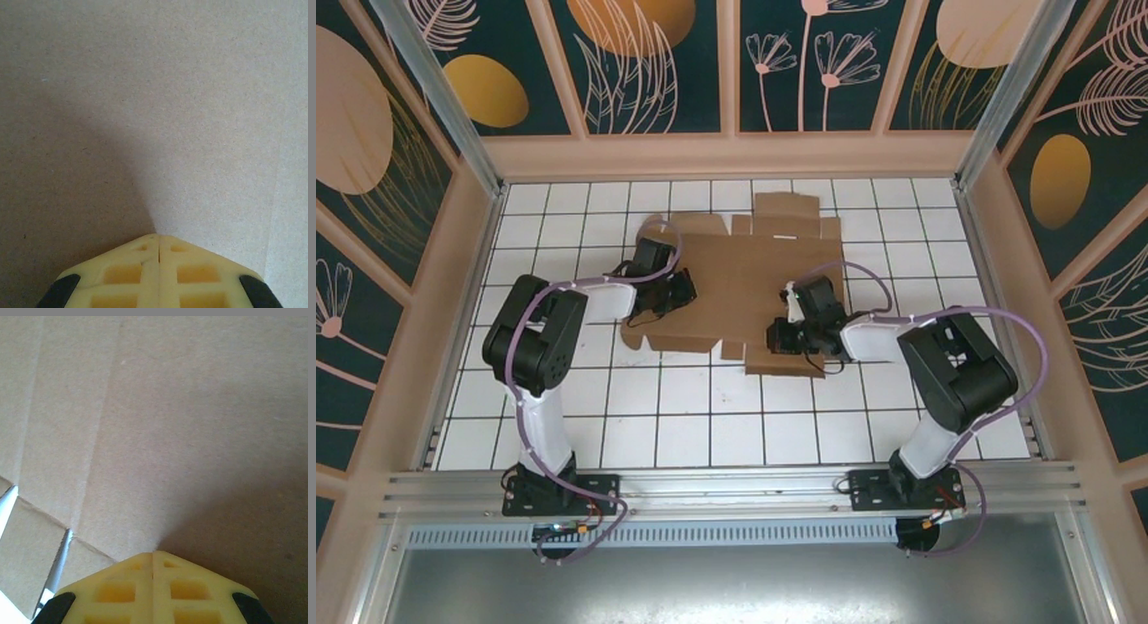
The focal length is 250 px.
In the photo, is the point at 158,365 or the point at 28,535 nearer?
the point at 158,365

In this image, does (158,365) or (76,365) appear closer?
(158,365)

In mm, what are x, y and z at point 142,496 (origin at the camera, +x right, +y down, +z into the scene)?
(-5, 11, 102)

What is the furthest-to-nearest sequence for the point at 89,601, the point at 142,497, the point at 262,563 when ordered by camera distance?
the point at 142,497 > the point at 262,563 > the point at 89,601

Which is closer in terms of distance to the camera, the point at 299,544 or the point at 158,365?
the point at 299,544

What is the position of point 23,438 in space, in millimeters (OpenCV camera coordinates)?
(-74, -18, 141)

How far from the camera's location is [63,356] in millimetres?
123

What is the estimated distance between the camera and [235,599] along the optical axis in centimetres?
5.9

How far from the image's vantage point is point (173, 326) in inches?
3.68

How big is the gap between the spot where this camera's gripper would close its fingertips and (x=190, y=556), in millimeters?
14

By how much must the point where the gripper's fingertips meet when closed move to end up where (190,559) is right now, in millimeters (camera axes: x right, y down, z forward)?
(14, -3, 1)

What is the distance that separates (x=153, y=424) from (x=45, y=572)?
96mm

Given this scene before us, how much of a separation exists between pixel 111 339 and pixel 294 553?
0.107m

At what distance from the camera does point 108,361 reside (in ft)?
0.358

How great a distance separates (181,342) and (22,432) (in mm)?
101

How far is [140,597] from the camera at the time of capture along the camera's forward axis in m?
0.061

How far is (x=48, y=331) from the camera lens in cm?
12.9

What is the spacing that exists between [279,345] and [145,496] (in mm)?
68

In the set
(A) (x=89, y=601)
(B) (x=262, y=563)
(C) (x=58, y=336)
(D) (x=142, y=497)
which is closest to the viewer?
(A) (x=89, y=601)

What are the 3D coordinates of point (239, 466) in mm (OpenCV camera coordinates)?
(28, -1, 83)

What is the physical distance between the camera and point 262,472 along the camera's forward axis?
0.262 ft

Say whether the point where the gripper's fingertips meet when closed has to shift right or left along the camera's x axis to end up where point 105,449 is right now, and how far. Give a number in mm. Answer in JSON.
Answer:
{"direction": "left", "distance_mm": 21}

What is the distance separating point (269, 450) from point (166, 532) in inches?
1.85

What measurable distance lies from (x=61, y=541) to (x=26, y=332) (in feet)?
0.377

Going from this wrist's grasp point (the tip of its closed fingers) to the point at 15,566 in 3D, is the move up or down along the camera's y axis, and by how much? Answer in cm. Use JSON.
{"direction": "down", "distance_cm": 2.0}

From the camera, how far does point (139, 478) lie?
0.103 m

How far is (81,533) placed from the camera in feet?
0.391
